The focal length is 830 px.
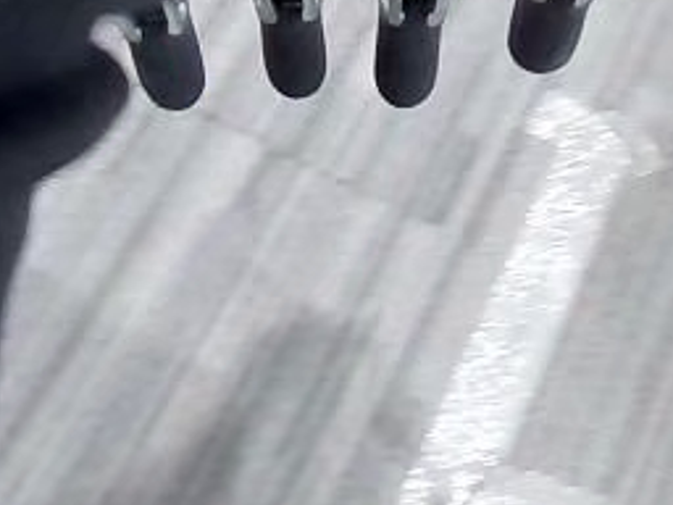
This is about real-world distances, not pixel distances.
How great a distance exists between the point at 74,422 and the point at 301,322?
0.627 feet

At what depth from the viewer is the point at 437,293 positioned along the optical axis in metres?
0.682

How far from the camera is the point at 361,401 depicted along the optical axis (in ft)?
2.157

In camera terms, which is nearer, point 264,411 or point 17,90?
point 17,90

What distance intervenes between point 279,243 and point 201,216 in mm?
70

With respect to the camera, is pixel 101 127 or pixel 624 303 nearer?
pixel 101 127

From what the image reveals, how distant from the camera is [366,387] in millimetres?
660

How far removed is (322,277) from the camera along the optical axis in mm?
680

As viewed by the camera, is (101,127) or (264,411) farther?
(264,411)

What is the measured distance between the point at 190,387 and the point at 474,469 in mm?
228

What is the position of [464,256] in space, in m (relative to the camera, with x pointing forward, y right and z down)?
(0.691, 0.105, 0.003)

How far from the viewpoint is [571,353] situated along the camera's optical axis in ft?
2.217

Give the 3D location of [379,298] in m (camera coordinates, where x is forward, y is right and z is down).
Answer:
(0.678, 0.035, 0.037)

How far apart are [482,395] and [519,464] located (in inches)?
2.23

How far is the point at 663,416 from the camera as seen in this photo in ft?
2.188

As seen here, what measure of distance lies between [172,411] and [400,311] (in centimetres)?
19.8

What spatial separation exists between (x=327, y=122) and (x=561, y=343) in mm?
266

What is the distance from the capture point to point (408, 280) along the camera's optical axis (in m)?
0.683

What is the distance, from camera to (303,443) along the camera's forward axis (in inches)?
25.47

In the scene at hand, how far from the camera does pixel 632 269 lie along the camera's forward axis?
0.697m

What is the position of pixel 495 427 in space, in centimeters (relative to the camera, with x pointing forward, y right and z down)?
(65.8, 12.3, 13.5)
